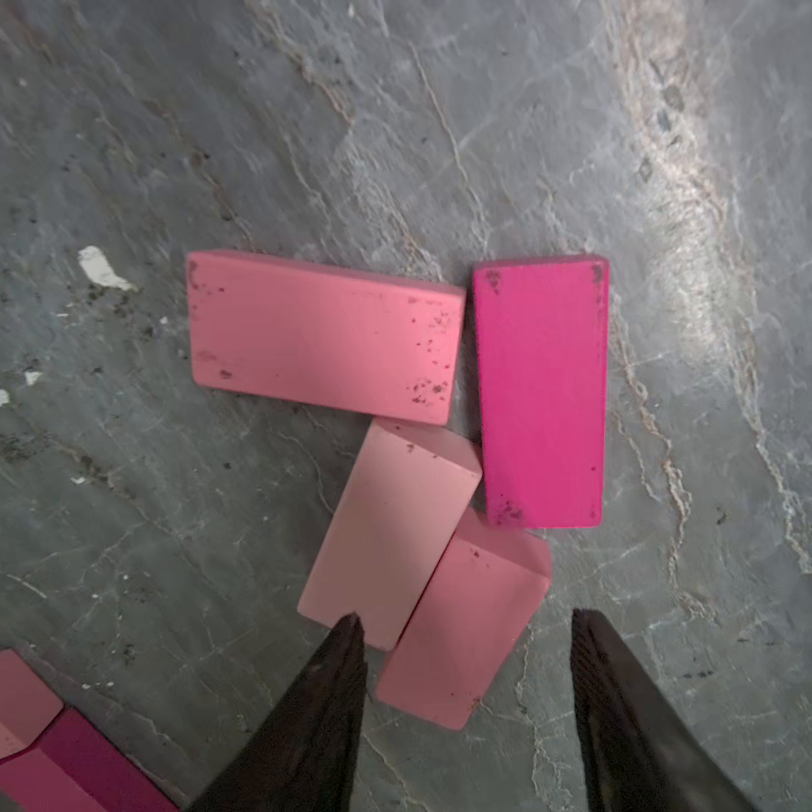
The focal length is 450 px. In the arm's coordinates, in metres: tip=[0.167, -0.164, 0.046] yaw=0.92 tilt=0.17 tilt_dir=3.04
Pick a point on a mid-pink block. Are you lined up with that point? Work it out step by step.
Mid-pink block: pixel (454, 653)
Where the gripper would land: (478, 563)
Gap right in the image ~ -0.007 m
Gap up in the image ~ -0.030 m
Image right, in the arm's axes = (cos(yaw), sin(yaw)) = (cos(0.92), sin(0.92)) = (0.606, 0.796)
Image up, in the arm's axes = (-sin(yaw), cos(yaw)) = (-0.796, 0.606)
Move = gap right * image right + gap up * image up = -0.007 * (0.606, 0.796) + (-0.030) * (-0.796, 0.606) = (0.020, -0.024) m
New position = tip + move = (0.167, -0.164) + (0.020, -0.024) = (0.187, -0.188) m
Length of the move = sqrt(0.020**2 + (-0.024)**2) = 0.031 m
Lined up (within 0.02 m)? 0.031 >= 0.02, so no
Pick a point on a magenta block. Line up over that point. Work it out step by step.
Magenta block: pixel (538, 394)
Where the gripper would land: (478, 563)
Gap right in the image ~ 0.014 m
Gap up in the image ~ 0.045 m
Image right, in the arm's axes = (cos(yaw), sin(yaw)) = (cos(0.92), sin(0.92)) = (0.606, 0.796)
Image up, in the arm's axes = (-sin(yaw), cos(yaw)) = (-0.796, 0.606)
Move = gap right * image right + gap up * image up = 0.014 * (0.606, 0.796) + 0.045 * (-0.796, 0.606) = (-0.027, 0.038) m
New position = tip + move = (0.167, -0.164) + (-0.027, 0.038) = (0.140, -0.126) m
Length of the move = sqrt((-0.027)**2 + 0.038**2) = 0.047 m
Already lined up (within 0.02 m)? 0.047 >= 0.02, so no
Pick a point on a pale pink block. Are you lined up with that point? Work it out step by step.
Pale pink block: pixel (391, 535)
Where the gripper would land: (478, 563)
Gap right in the image ~ -0.023 m
Gap up in the image ~ 0.007 m
Image right, in the arm's axes = (cos(yaw), sin(yaw)) = (cos(0.92), sin(0.92)) = (0.606, 0.796)
Image up, in the arm's axes = (-sin(yaw), cos(yaw)) = (-0.796, 0.606)
Move = gap right * image right + gap up * image up = -0.023 * (0.606, 0.796) + 0.007 * (-0.796, 0.606) = (-0.020, -0.014) m
New position = tip + move = (0.167, -0.164) + (-0.020, -0.014) = (0.147, -0.178) m
Length of the move = sqrt((-0.020)**2 + (-0.014)**2) = 0.024 m
Lined up (within 0.02 m)? 0.024 >= 0.02, so no
